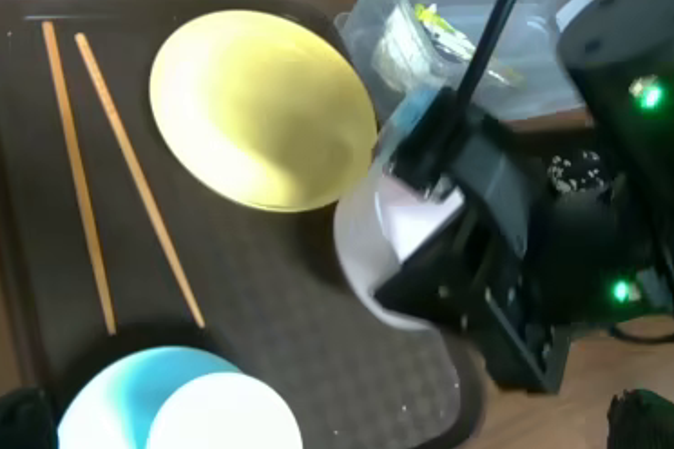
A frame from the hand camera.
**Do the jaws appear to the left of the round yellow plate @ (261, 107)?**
Nope.

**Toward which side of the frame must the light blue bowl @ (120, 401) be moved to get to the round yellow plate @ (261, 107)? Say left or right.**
right

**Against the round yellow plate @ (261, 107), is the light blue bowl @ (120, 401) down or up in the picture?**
down

